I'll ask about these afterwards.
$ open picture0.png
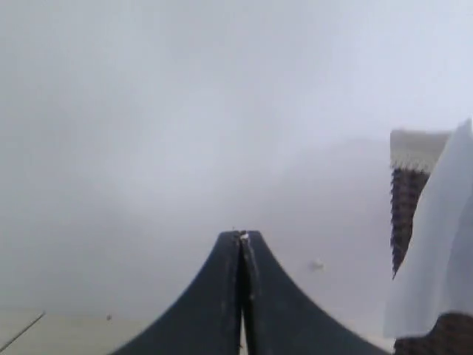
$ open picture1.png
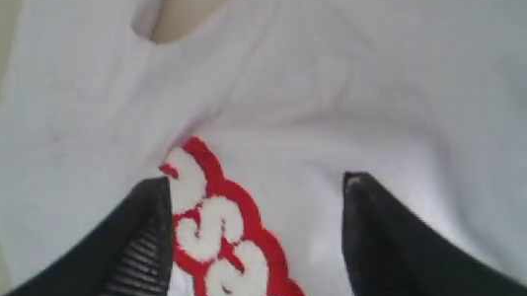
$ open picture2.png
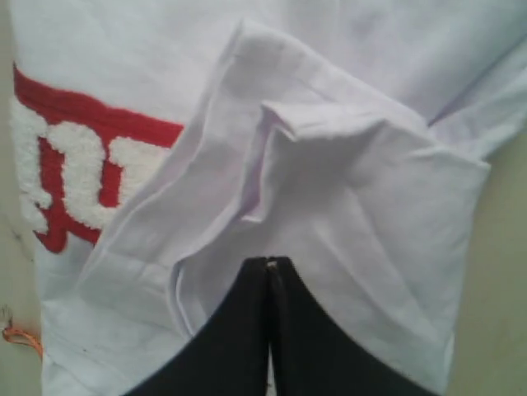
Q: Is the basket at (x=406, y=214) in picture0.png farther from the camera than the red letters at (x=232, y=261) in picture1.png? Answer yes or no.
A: yes
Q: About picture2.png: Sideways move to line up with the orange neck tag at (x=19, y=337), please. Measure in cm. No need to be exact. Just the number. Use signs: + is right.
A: -18
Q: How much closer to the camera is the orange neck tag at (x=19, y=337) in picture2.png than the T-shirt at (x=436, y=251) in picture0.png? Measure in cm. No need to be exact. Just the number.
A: 5
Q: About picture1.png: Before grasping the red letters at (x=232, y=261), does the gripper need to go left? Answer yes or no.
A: yes
